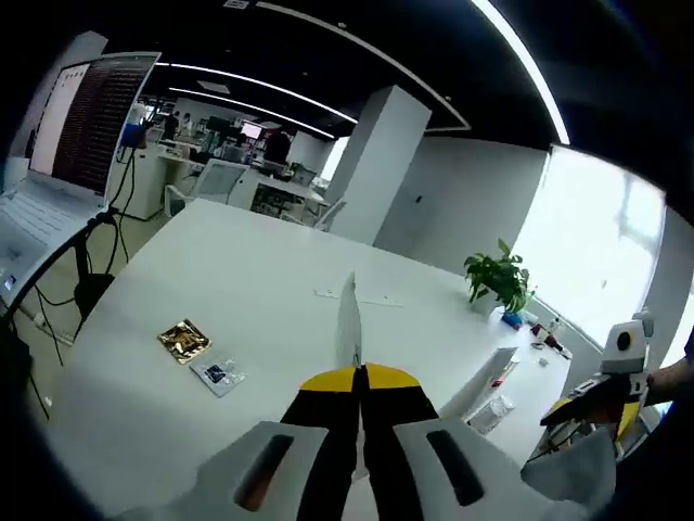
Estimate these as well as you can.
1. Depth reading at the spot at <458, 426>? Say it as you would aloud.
Five centimetres
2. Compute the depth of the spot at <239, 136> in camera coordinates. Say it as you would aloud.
Four hundred six centimetres
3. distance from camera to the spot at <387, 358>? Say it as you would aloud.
Forty-three centimetres
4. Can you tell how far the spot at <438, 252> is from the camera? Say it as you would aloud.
Three hundred seven centimetres
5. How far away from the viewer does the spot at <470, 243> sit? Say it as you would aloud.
Two hundred sixty-seven centimetres
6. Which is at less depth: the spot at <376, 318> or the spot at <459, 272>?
The spot at <376, 318>
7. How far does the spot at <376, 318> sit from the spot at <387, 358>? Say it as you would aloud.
Fifteen centimetres
